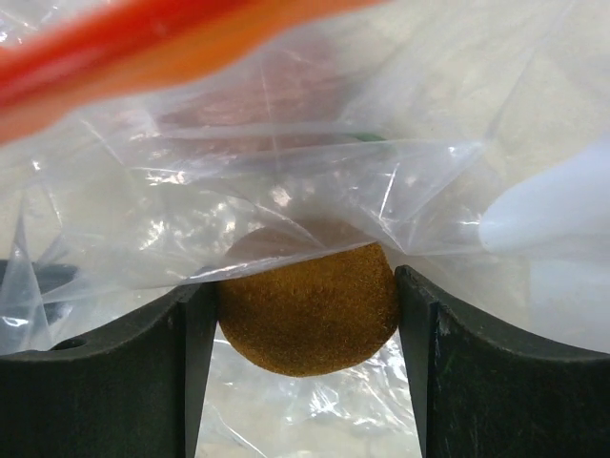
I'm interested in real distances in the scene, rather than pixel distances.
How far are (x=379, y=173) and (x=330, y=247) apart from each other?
0.038 metres

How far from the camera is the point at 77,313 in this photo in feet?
0.541

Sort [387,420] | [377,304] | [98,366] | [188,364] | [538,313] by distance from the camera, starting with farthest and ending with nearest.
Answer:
[387,420] > [538,313] > [377,304] > [188,364] > [98,366]

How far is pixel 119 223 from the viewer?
0.169 meters

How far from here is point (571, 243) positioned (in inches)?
5.62

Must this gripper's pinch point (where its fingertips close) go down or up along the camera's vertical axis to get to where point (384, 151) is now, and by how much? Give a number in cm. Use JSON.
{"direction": "up", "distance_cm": 4.9}

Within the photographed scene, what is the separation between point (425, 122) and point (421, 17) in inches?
1.42

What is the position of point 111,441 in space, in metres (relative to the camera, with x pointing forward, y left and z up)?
(0.071, 0.039, -0.040)

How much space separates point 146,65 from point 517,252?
16.9 cm

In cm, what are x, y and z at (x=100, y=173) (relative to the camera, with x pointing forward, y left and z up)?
(16.7, 9.5, 2.7)

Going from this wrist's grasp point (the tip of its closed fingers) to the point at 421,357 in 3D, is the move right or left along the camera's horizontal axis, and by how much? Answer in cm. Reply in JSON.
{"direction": "right", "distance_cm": 3.6}

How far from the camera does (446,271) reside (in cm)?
15.9

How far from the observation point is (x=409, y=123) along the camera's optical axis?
0.472 feet

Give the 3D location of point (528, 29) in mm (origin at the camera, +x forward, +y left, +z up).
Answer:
(124, -73, 69)

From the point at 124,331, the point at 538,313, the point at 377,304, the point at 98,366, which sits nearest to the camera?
the point at 98,366

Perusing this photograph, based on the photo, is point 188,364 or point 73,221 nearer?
point 188,364

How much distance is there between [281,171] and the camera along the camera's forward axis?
0.154 metres

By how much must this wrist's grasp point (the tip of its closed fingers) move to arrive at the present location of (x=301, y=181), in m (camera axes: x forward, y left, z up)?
(0.004, 0.003, 0.037)

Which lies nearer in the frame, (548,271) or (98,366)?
(98,366)

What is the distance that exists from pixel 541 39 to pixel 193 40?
12.6 centimetres

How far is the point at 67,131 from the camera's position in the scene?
164 millimetres

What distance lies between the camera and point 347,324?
0.126 meters

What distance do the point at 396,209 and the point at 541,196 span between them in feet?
0.177

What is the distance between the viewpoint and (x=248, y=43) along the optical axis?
145 mm

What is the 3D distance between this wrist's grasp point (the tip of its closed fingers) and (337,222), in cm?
2.4

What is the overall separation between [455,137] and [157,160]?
0.401ft

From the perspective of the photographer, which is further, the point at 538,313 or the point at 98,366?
the point at 538,313
